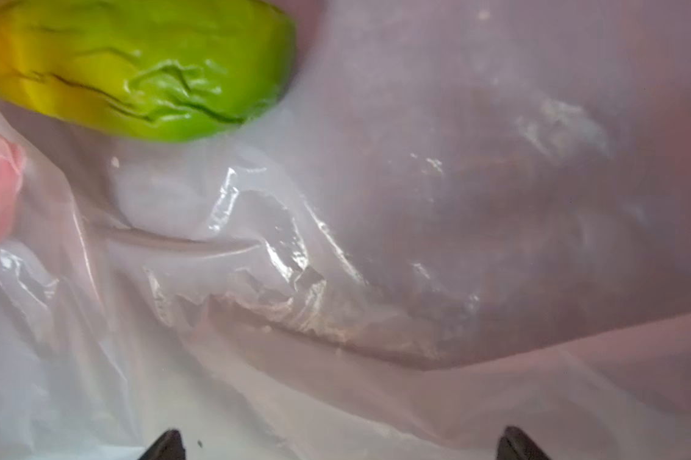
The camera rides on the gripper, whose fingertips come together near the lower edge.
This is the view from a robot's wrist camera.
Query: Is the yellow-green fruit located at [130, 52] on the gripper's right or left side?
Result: left
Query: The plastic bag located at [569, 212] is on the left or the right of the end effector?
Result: right
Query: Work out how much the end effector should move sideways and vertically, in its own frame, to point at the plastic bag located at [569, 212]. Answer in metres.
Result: right by 0.068, then up by 0.036
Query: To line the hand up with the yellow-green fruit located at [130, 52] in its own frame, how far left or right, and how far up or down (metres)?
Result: left by 0.056, then up by 0.075
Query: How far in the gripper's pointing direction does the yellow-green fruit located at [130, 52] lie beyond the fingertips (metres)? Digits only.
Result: 0.061
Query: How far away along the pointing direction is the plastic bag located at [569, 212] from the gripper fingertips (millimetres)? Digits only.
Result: 44
